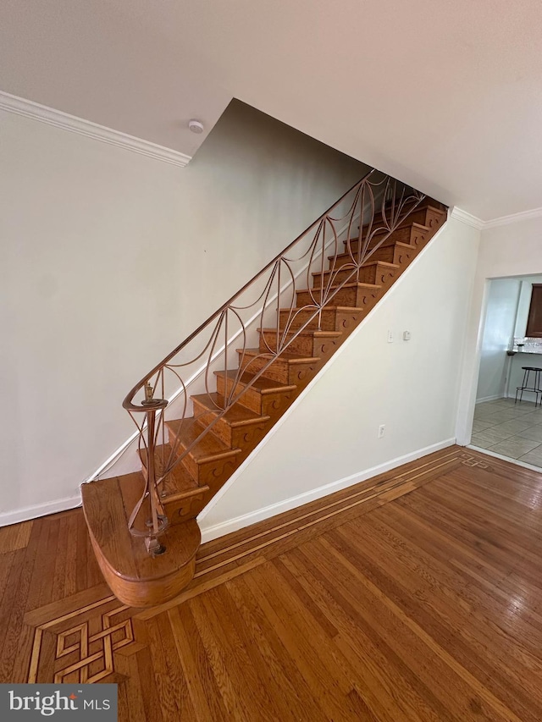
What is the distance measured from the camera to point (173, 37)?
124 centimetres

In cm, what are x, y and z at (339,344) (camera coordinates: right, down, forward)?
(55, -13, 229)

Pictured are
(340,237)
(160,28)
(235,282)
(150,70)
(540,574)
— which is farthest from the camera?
(340,237)

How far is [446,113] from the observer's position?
1599mm

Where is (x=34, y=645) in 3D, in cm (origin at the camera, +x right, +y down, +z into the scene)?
(-104, 125, 125)

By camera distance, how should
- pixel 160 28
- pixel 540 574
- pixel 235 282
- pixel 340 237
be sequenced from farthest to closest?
pixel 340 237
pixel 235 282
pixel 540 574
pixel 160 28

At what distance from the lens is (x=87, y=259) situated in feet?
6.75

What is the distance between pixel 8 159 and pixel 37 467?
2035 mm

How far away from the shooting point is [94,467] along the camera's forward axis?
2.24m

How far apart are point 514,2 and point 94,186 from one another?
236 centimetres

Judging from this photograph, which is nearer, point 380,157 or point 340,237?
point 380,157

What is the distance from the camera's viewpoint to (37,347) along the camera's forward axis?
1.97 meters

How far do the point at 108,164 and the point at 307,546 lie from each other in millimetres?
3003

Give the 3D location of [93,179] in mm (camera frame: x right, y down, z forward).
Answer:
(-1257, -1284, 2018)

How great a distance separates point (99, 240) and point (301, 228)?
1989 millimetres

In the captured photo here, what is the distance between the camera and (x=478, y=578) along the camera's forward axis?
66.9 inches

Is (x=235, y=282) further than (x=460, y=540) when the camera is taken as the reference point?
Yes

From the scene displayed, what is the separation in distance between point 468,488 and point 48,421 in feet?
11.7

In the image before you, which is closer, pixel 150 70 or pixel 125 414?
pixel 150 70

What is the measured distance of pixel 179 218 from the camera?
7.79ft

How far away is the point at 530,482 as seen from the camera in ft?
9.09

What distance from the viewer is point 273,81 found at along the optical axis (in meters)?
1.44

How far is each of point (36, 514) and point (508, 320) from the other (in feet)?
26.0
